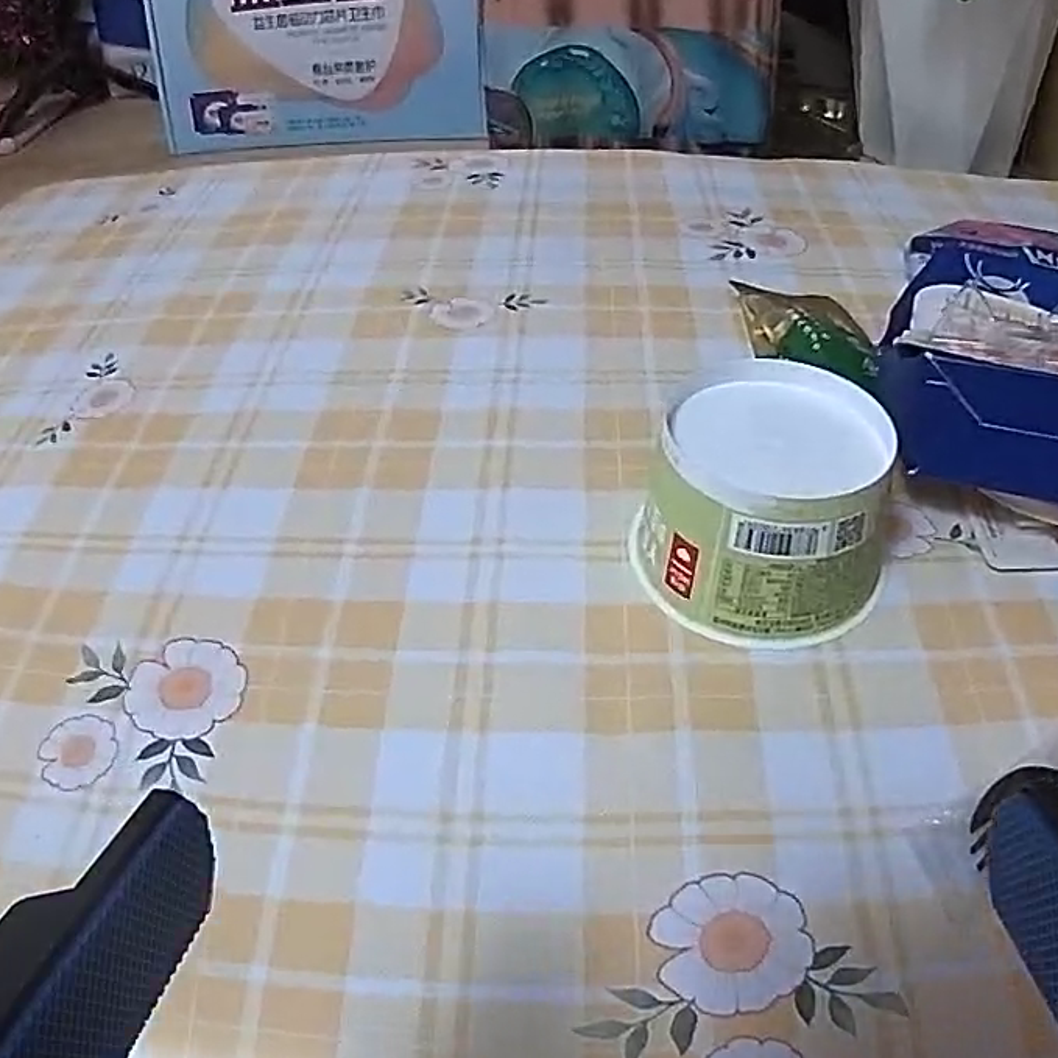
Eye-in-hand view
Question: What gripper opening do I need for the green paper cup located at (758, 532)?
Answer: ~7.2 cm

